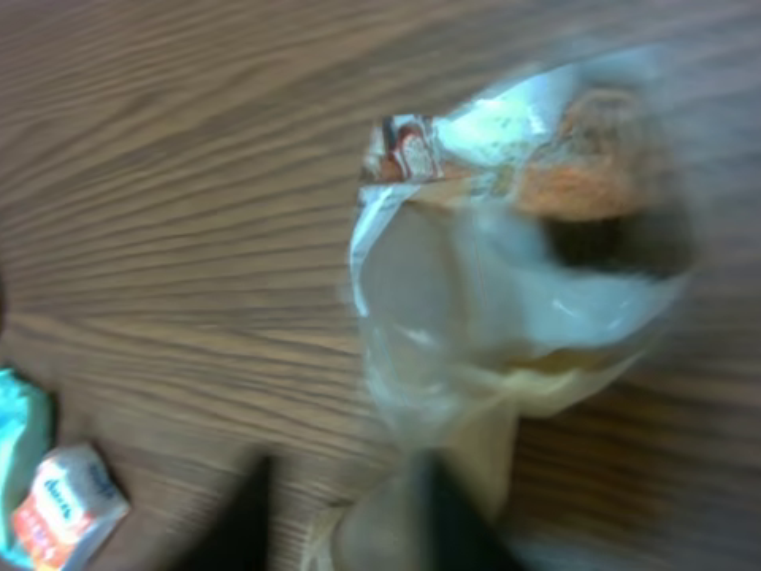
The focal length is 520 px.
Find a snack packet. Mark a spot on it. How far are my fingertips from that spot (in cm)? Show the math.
Where the fingertips would meet: at (364, 472), depth: about 9.5 cm
Snack packet: at (75, 506), depth: about 27.8 cm
Ahead = object depth - fingertip depth = 27.8 - 9.5 = 18.3 cm
Right of the fingertips: about -15.8 cm
Down from the fingertips: about 8.7 cm
Total distance = sqrt(ahead^2 + right^2 + down^2) = sqrt(18.3^2 + (-15.8)^2 + 8.7^2) = 25.7 cm
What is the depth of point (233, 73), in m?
0.231
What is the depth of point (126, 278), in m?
0.280
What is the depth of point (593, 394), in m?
0.169
